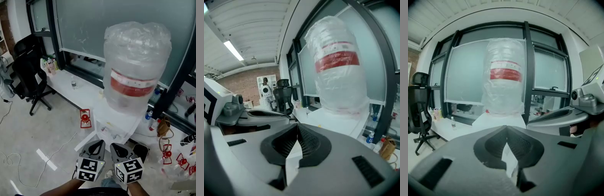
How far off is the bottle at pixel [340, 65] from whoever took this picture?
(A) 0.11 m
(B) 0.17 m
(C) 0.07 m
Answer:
B
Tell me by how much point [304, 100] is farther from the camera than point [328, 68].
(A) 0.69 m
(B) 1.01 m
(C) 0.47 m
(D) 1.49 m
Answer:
D
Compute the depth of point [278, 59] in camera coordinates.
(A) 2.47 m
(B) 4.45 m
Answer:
A
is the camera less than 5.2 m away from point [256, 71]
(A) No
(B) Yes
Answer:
B
